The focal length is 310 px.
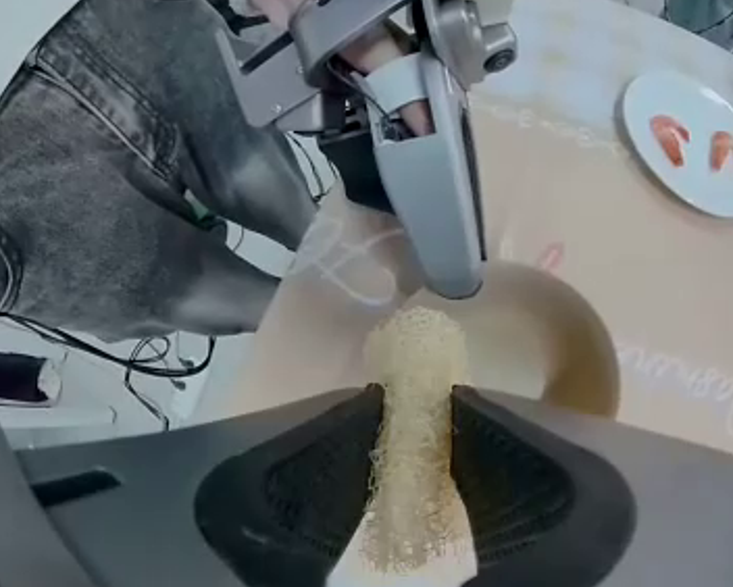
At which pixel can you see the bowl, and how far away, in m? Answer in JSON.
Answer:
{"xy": [590, 340], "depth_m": 0.137}

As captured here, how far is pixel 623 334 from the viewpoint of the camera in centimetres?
16.7

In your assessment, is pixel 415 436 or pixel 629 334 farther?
pixel 629 334

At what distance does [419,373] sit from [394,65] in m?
0.117

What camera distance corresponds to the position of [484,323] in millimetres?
176

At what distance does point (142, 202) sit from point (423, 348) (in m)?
0.287

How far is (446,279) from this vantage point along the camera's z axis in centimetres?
14.3

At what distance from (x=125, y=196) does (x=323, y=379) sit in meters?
0.230

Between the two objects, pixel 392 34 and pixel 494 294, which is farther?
pixel 494 294

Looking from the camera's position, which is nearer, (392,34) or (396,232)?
(392,34)

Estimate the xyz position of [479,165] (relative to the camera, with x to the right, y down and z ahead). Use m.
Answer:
(0.085, -0.096, 0.212)

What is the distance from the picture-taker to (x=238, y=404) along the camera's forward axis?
0.223 meters

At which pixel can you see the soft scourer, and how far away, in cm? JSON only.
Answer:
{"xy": [417, 348], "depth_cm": 12.1}

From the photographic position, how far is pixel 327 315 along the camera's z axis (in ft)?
0.712

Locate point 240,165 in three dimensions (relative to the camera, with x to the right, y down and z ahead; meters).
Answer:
(-0.150, -0.143, 0.339)

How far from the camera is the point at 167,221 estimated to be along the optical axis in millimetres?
301

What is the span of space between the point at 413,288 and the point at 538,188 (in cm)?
11.9

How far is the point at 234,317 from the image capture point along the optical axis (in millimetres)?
449

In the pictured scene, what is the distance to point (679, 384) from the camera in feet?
0.494
